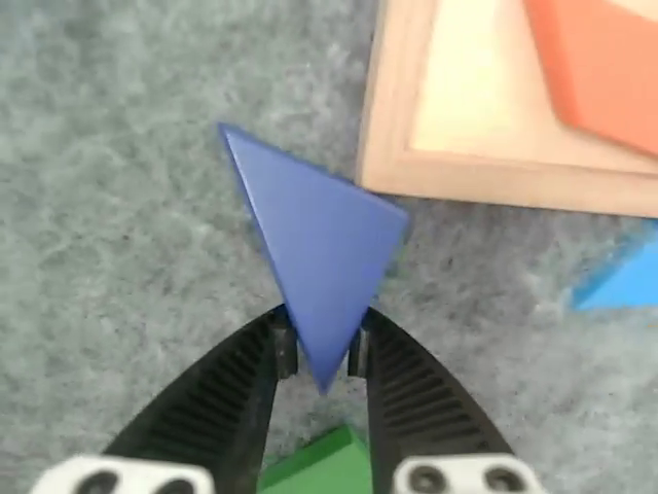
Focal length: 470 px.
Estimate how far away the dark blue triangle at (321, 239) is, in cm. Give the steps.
Physical span: about 3.4 cm
Edge pixels: (269, 259), (401, 209)
Span in the image = sqrt((401 - 269)^2 + (259 - 209)^2) = 141 px
Depth = focal length * physical span / span in the image = 470 * 3.4 / 141 = 11.3 cm
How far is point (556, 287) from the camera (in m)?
0.149
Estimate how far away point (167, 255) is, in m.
0.122
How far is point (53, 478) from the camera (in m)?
0.070
